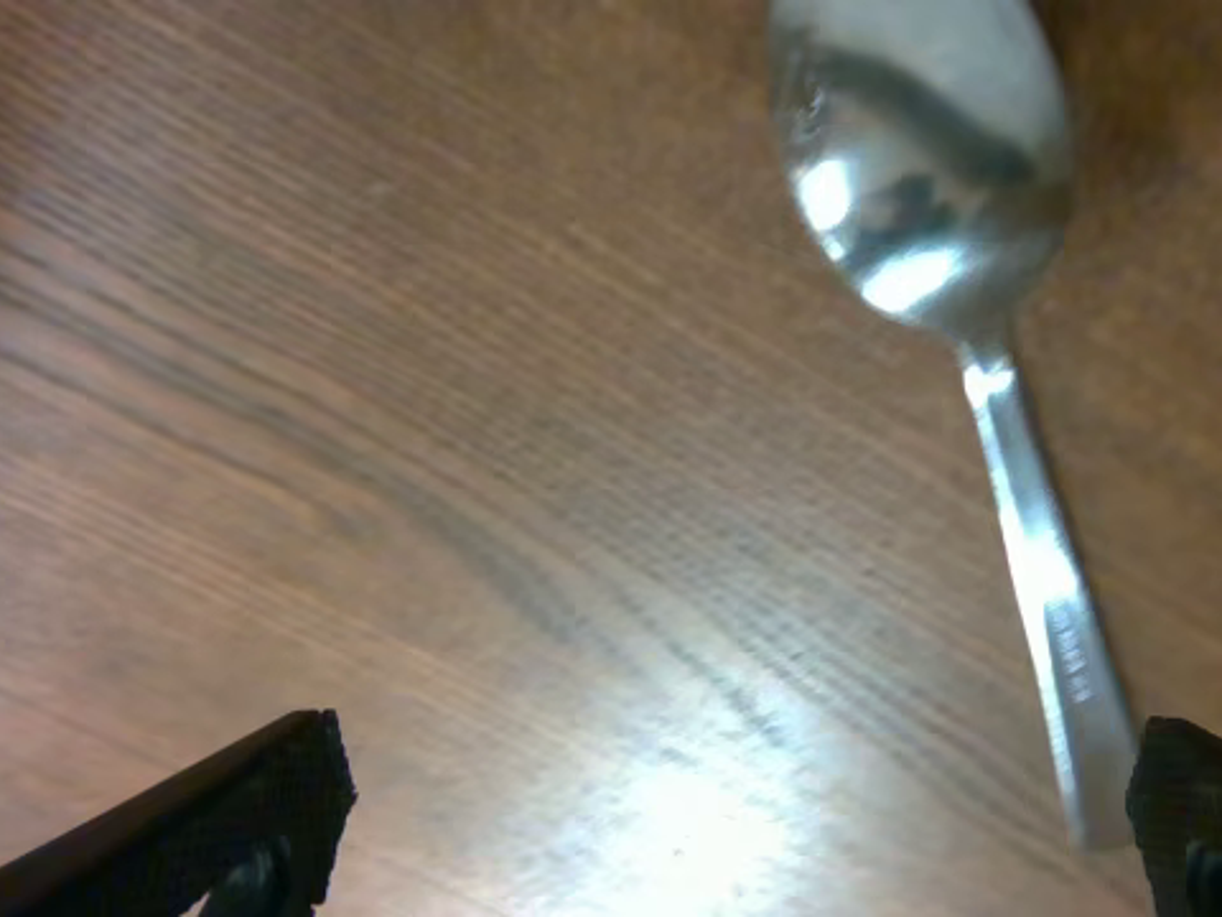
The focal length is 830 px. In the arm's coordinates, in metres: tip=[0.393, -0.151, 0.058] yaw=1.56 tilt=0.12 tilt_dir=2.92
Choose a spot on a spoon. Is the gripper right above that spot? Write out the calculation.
Spoon: at (917, 85)
Going straight down, the gripper lands at: (723, 529)
Error right in the picture ≈ 0.028 m
Error up in the picture ≈ 0.078 m
Picture right, in the arm's axes = (cos(yaw), sin(yaw)) = (cos(1.56), sin(1.56)) = (0.011, 1.000)
Picture up, in the arm's axes = (-sin(yaw), cos(yaw)) = (-1.000, 0.011)
Move = error right * picture right + error up * picture up = 0.028 * (0.011, 1.000) + 0.078 * (-1.000, 0.011) = (-0.078, 0.029) m
New position = tip + move = (0.393, -0.151) + (-0.078, 0.029) = (0.315, -0.122) m
Length of the move = sqrt((-0.078)^2 + 0.029^2) = 0.083 m
Lined up (within 0.02 m)? 0.083 >= 0.02, so no
